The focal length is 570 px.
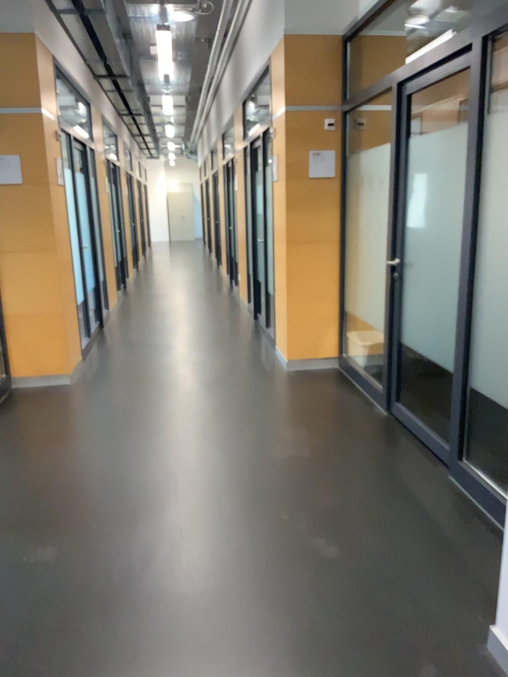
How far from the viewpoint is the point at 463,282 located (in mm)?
2668

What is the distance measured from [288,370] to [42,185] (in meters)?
2.46

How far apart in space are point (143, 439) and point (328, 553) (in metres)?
1.55

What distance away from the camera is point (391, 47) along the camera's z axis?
3891 millimetres

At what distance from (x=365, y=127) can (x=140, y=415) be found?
103 inches

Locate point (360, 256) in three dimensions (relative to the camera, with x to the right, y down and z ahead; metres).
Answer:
(0.86, -0.65, 4.66)

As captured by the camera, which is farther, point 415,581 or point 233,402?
point 233,402

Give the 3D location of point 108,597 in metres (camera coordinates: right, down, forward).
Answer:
(-0.53, 0.95, 2.08)

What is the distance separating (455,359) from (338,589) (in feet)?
4.22

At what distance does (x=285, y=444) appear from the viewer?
11.1 feet

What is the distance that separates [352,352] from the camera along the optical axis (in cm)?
498

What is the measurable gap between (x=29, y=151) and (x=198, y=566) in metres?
3.45

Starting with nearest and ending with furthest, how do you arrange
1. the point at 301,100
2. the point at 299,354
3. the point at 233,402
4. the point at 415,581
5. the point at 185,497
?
the point at 415,581
the point at 185,497
the point at 233,402
the point at 301,100
the point at 299,354

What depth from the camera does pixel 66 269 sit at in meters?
4.63

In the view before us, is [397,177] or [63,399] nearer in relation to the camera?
[397,177]

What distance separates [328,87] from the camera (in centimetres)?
441

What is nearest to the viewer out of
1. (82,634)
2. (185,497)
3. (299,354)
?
(82,634)

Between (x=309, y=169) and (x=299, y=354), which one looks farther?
(x=299, y=354)

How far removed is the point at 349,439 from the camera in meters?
3.46

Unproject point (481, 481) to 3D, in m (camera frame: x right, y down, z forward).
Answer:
(1.06, 0.68, 2.67)

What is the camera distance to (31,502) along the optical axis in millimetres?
2777

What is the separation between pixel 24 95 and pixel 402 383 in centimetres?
354

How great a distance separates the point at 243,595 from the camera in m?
2.08
